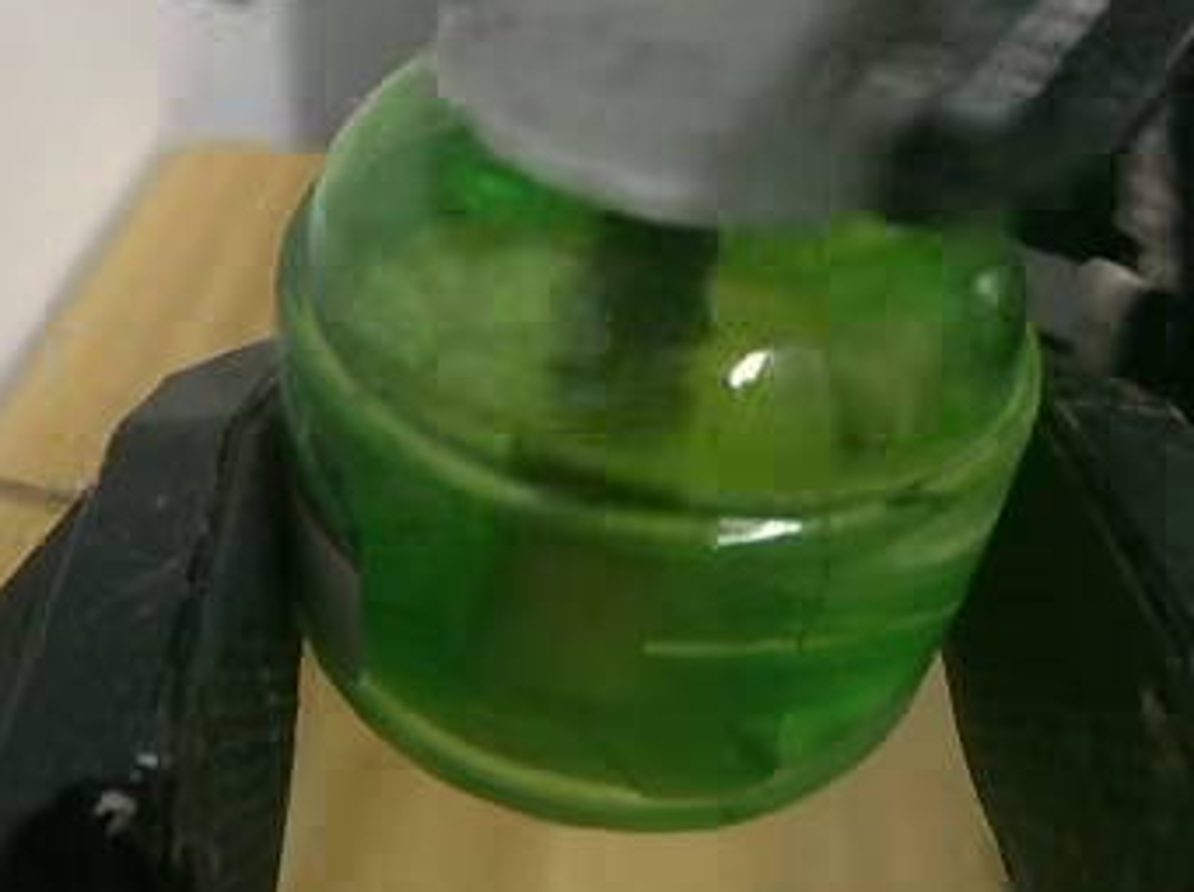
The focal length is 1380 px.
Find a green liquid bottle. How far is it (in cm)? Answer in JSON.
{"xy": [653, 491], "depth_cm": 6.1}
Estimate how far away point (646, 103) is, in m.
0.06
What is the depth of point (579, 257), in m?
0.06
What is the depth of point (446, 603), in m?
0.07
